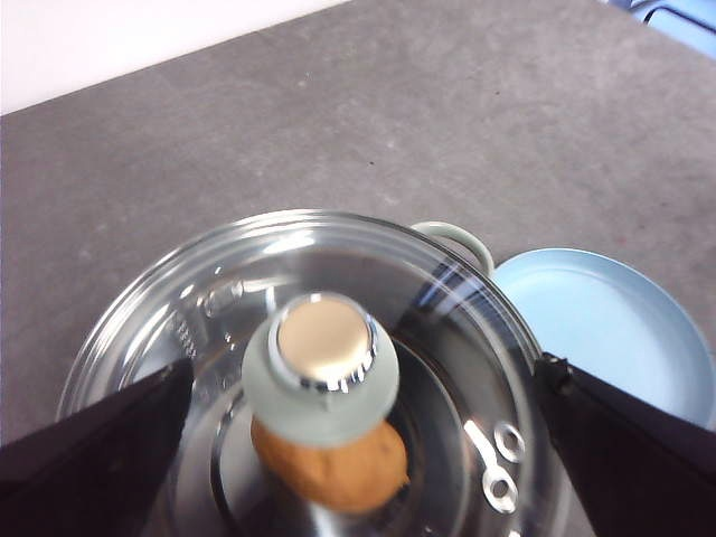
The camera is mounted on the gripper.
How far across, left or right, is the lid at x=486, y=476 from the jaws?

It's 64 millimeters right.

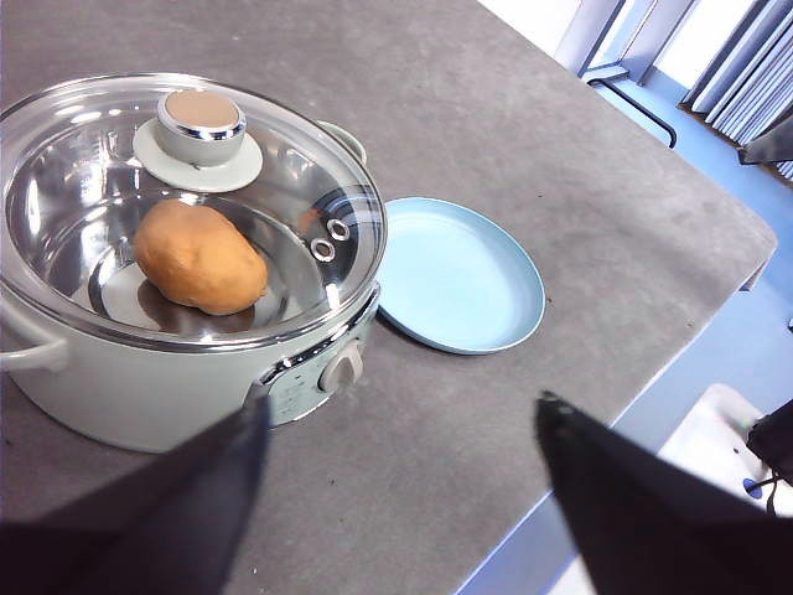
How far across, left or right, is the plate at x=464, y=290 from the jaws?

It's 59 millimeters right.

